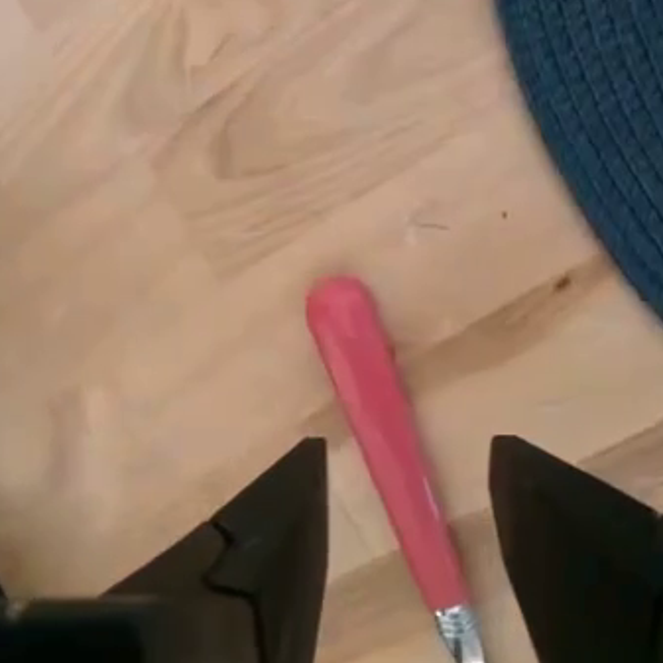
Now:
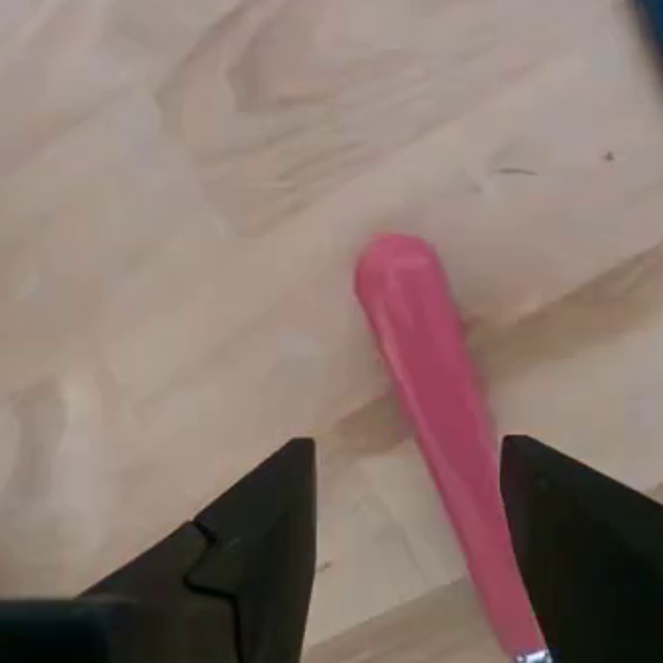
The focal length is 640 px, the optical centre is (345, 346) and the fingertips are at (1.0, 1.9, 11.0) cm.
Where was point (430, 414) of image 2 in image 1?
[372, 419]
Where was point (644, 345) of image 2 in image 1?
[537, 363]
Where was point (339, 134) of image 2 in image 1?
[294, 196]
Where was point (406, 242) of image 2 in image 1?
[346, 283]
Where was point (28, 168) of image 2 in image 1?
[55, 223]
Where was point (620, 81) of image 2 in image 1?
[511, 154]
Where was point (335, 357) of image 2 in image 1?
[293, 371]
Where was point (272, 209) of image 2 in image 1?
[242, 254]
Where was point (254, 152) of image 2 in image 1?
[227, 210]
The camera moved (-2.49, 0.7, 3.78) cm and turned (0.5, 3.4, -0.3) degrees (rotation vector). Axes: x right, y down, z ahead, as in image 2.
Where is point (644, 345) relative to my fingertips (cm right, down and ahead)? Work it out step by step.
In image 1: (537, 363)
Lens distortion: small
Without the rotation = (537, 363) rotated by (-0.5, -3.4, 0.3) degrees = (496, 369)
Shift in x = 496 - 644 = -148 px
Pixels from centre = 496 - 345 = 151 px
Depth = (focal length * move right - pixels from centre * move ahead) / shift = (640 * (-2.49) - 151 * 3.78) / (-148) = (-1593.6 - 570.78) / (-148) = -2164.38 / (-148) = 14.6 cm
Right of the camera = (x - centre x) * depth / focal length = (644 - 345) * 14.6 / 640 = 6.8 cm
Down from the camera = (y - centre y) * depth / focal length = (345 - 346) * 14.6 / 640 = 0.0 cm
From the fingertips = (right, down, depth) - fingertips = (6.8, 0.0, 14.6) - (1.0, 1.9, 11.0) = (5.8, -1.9, 3.6) cm
Would closing now pinch that exact spot? no
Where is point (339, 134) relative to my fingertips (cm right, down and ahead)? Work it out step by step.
In image 1: (294, 196)
Lens distortion: small
Without the rotation = (294, 196) rotated by (-0.5, -3.4, 0.3) degrees = (256, 201)
Shift in x = 256 - 339 = -83 px
Pixels from centre = 256 - 345 = -89 px
Depth = (focal length * move right - pixels from centre * move ahead) / shift = (640 * (-2.49) - (-89) * 3.78) / (-83) = (-1593.6 - (-336.42)) / (-83) = -1257.18 / (-83) = 15.1 cm
Right of the camera = (x - centre x) * depth / focal length = (339 - 345) * 15.1 / 640 = -0.1 cm
Down from the camera = (y - centre y) * depth / focal length = (134 - 346) * 15.1 / 640 = -5.0 cm
From the fingertips = (right, down, depth) - fingertips = (-0.1, -5.0, 15.1) - (1.0, 1.9, 11.0) = (-1.1, -6.9, 4.1) cm
Would closing now pinch that exact spot? no
